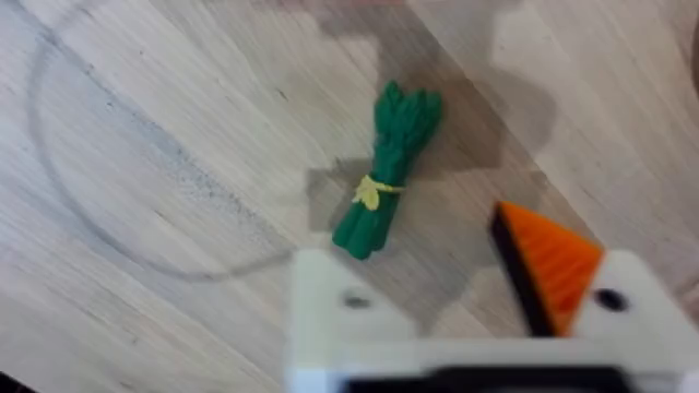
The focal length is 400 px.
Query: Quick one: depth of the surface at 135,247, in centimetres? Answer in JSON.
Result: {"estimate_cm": 24.7}
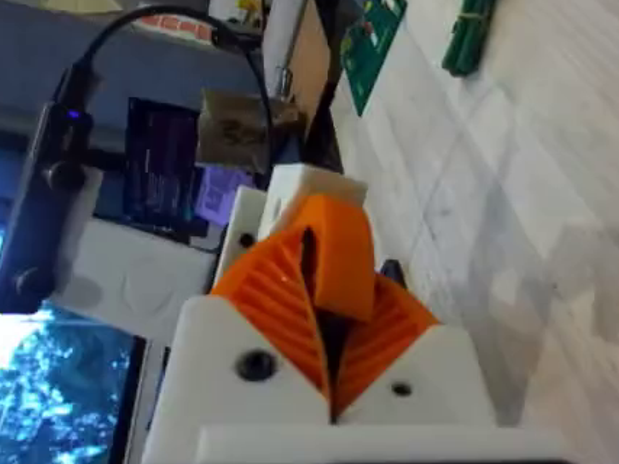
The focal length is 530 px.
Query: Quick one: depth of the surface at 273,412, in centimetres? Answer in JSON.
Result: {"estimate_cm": 13.0}
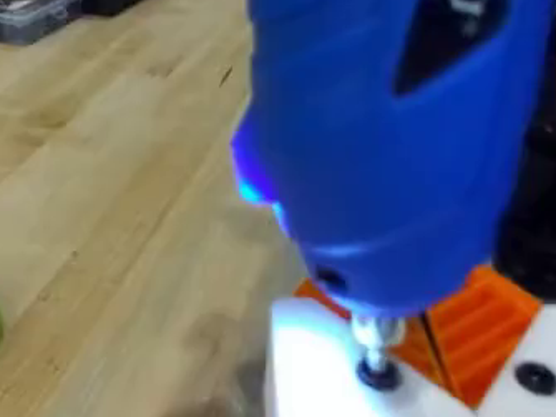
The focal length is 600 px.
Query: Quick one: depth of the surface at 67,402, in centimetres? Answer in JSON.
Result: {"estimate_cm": 31.5}
